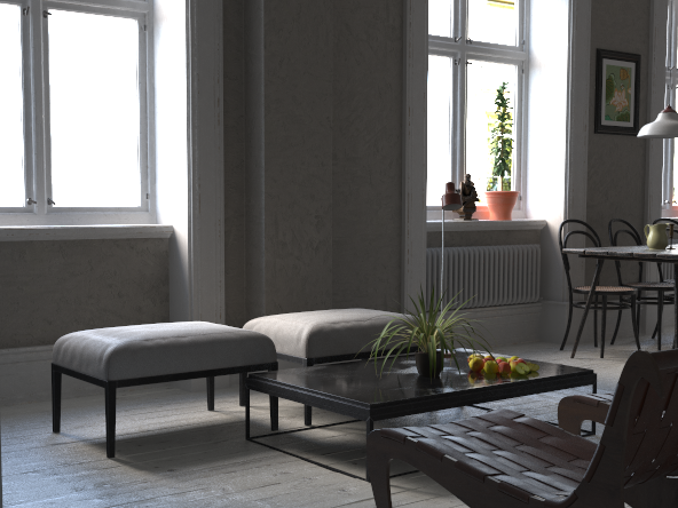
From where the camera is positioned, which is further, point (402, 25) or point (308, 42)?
point (402, 25)

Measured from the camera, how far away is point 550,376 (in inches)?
170

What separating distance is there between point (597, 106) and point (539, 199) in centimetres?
80

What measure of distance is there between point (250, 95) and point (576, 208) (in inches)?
114

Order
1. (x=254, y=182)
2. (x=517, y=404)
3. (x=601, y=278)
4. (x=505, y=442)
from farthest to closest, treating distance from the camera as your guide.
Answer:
(x=601, y=278)
(x=254, y=182)
(x=517, y=404)
(x=505, y=442)

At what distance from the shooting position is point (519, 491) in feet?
8.24

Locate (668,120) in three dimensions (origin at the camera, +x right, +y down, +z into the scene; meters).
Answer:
(2.07, -0.84, 6.44)

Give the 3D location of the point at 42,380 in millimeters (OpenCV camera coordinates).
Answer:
(-1533, 656, 5224)

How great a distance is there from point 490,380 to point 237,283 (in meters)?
1.93

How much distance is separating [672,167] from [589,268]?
5.82 ft

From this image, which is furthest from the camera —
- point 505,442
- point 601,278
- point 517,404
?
point 601,278

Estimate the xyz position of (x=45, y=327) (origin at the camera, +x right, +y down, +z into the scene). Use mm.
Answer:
(-1523, 383, 5239)

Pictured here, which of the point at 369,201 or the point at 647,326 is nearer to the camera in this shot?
the point at 369,201

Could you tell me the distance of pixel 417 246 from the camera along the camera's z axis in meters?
6.47

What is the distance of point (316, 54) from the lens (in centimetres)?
571

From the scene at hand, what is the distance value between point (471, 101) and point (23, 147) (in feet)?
25.5

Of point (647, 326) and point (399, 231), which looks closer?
point (399, 231)

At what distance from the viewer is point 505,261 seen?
718 centimetres

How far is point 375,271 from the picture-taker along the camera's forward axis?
630cm

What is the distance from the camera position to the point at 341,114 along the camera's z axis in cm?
609

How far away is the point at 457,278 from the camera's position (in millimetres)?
6896

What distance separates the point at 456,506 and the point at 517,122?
183 inches

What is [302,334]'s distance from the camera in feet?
15.4
